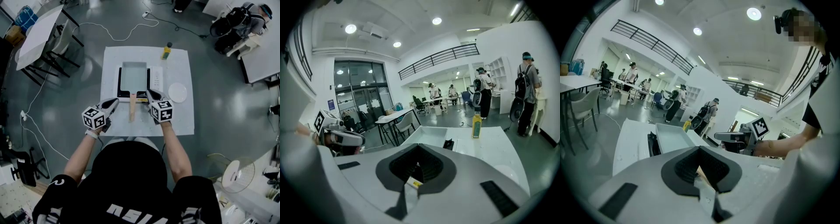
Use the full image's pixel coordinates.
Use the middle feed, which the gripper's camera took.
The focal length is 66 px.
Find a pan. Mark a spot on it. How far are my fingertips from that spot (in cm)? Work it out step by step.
Where the fingertips would meet: pixel (414, 141), depth ≈ 10.7 cm
Pan: pixel (431, 134), depth ≈ 34.4 cm
Ahead = object depth - fingertip depth = 34.4 - 10.7 = 23.7 cm
Right of the fingertips ≈ 7.6 cm
Down from the fingertips ≈ 8.0 cm
Total distance = sqrt(ahead^2 + right^2 + down^2) = sqrt(23.7^2 + 7.6^2 + 8.0^2) = 26.1 cm
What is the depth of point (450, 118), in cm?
240.7
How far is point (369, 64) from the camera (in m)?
3.58
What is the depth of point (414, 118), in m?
3.48
